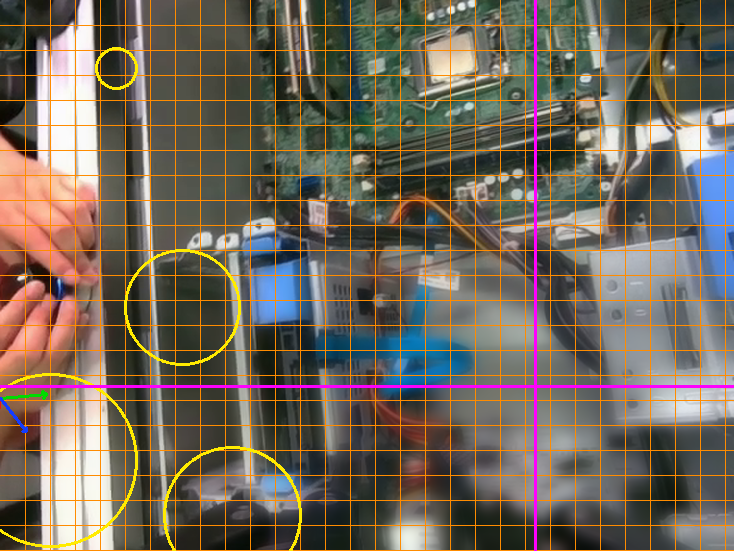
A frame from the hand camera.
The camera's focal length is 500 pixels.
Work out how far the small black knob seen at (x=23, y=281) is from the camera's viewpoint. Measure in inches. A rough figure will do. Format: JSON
{"result_in": 18}
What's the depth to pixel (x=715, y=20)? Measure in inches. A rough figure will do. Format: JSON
{"result_in": 12}
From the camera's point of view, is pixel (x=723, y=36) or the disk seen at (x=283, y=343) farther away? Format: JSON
{"result": "pixel (x=723, y=36)"}
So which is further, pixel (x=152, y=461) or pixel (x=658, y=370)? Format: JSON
{"result": "pixel (x=152, y=461)"}
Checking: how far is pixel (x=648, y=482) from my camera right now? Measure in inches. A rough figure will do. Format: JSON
{"result_in": 6}
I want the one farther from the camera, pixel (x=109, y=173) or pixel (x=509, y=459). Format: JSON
{"result": "pixel (x=509, y=459)"}
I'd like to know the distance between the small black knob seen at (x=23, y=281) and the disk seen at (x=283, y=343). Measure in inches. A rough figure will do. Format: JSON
{"result_in": 14}
